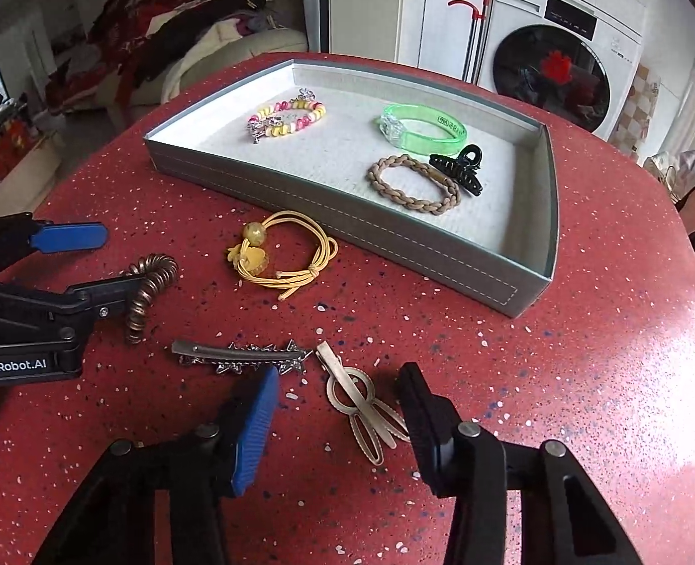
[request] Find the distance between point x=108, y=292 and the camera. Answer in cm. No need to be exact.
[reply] 11 cm
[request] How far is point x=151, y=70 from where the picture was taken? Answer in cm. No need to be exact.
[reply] 76 cm
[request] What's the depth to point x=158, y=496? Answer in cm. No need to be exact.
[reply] 9 cm
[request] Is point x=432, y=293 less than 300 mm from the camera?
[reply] yes
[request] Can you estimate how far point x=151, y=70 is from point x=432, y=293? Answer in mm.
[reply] 1273 mm
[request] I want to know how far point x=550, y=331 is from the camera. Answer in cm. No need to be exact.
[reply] 14 cm
